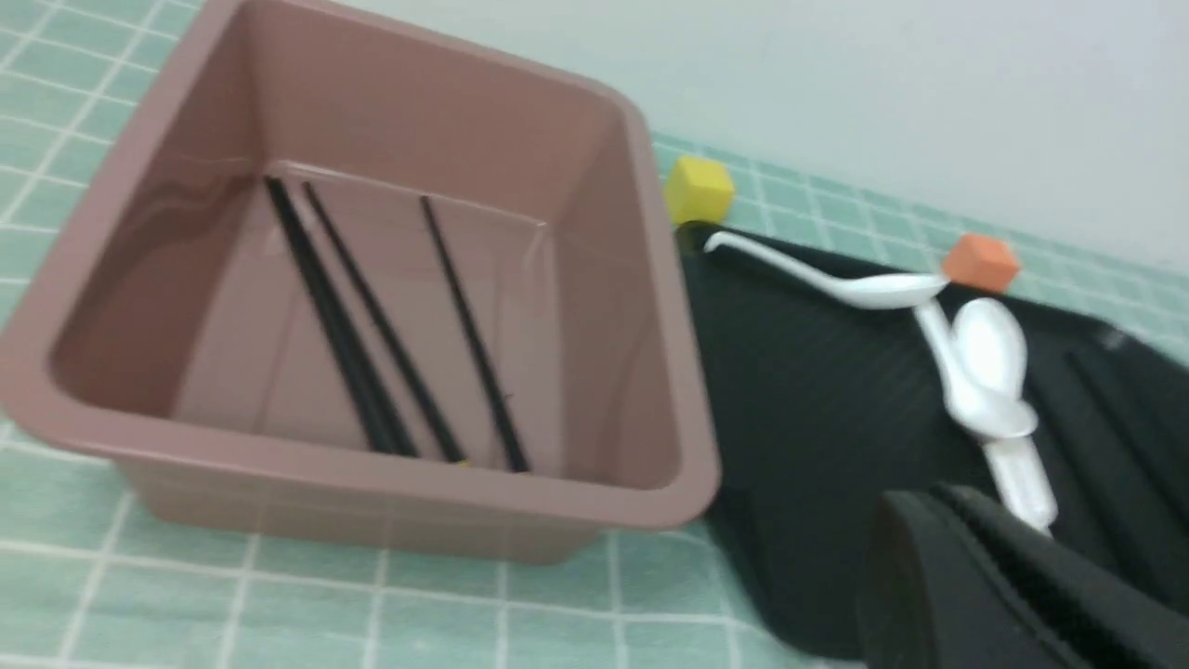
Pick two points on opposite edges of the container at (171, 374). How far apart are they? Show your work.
Real span ≈ 22.6 cm
Edge pixels: (60, 238), (688, 316)
Span in pixels = √((688 − 60)² + (316 − 238)²) = 633 px
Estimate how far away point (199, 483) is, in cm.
27.0
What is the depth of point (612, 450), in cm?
35.5
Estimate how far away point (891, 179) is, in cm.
69.9
